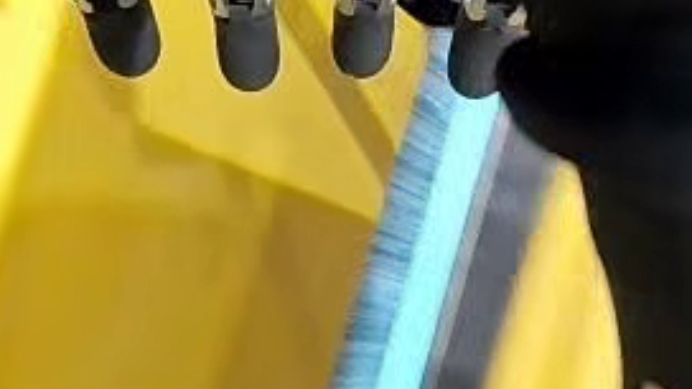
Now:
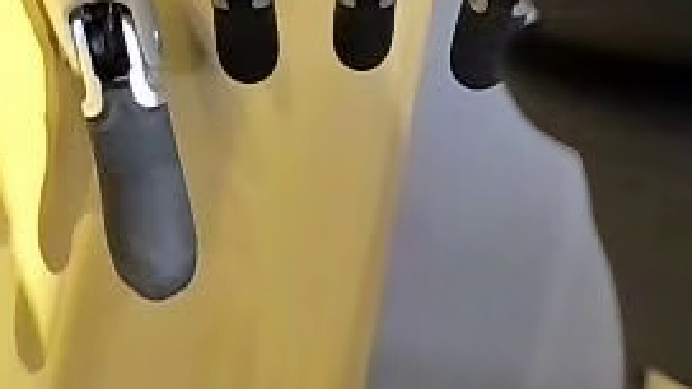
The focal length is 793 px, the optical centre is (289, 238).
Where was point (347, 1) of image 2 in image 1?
on the gripper
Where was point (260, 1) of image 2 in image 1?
on the gripper
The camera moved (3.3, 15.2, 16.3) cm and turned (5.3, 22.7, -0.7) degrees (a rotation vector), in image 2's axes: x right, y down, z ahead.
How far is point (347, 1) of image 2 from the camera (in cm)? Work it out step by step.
Match in image 1: it moves with the camera, so can't triangulate
Depth ~ 17.4 cm
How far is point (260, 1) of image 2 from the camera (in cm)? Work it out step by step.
Match in image 1: it moves with the camera, so can't triangulate
Depth ~ 17.3 cm
